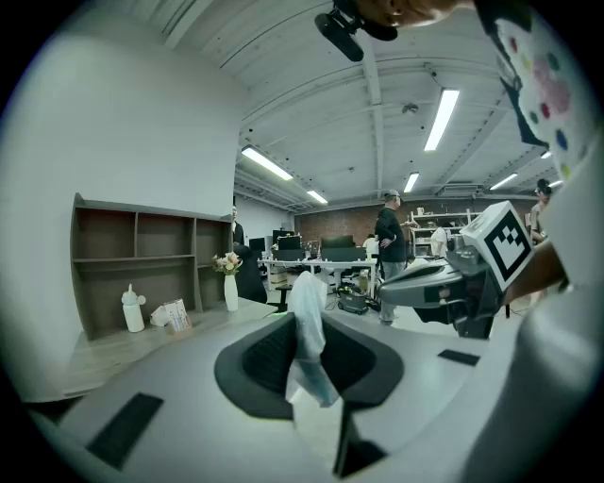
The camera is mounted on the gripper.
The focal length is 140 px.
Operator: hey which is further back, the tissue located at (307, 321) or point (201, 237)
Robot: Between the tissue located at (307, 321) and point (201, 237), the more distant from the lens is point (201, 237).
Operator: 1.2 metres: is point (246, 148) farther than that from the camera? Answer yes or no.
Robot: Yes.
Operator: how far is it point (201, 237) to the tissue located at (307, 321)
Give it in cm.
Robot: Taking depth into account, point (201, 237) and the tissue located at (307, 321) are 98.8 centimetres apart.
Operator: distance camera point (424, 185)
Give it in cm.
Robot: Looking through the camera, point (424, 185) is about 366.5 centimetres away.
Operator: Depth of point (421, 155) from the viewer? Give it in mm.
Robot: Looking through the camera, point (421, 155) is about 2241 millimetres away.
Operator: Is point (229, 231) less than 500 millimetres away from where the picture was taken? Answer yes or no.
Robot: No.
